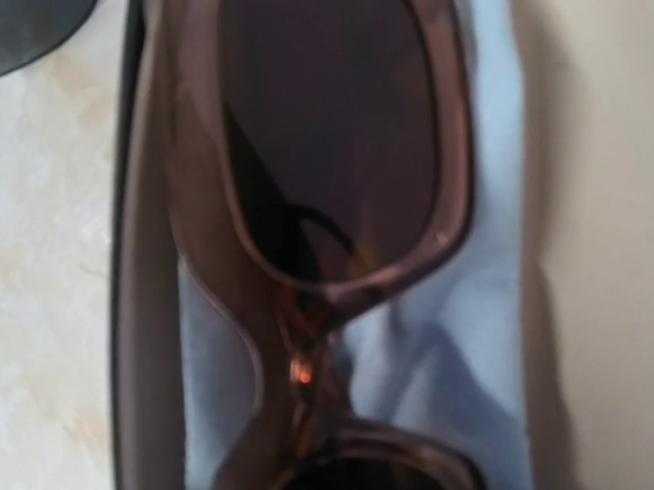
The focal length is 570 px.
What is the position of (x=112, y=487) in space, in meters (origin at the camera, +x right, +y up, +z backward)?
(-0.055, -0.062, -0.135)

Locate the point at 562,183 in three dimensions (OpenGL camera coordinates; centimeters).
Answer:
(4.5, 1.2, -10.4)

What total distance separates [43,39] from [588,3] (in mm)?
130

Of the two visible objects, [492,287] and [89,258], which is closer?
[492,287]

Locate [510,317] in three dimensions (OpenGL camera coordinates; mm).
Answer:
(34, -13, -102)

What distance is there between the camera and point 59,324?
0.141m

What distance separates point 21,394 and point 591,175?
0.495 feet

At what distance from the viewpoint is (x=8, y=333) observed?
0.146 meters

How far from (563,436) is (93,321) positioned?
11.1 cm

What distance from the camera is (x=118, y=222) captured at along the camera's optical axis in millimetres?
137

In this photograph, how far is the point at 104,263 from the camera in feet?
0.447

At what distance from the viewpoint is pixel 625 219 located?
0.103m

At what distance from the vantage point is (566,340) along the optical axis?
0.341ft

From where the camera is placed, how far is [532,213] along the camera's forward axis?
103 mm

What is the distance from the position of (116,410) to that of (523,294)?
101 mm

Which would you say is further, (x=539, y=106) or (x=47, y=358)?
(x=47, y=358)

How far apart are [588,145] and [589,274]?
2.5 cm

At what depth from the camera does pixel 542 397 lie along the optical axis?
10.3 cm

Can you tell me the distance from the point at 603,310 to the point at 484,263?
26 mm

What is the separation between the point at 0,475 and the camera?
147mm

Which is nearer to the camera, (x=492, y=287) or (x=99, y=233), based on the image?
(x=492, y=287)
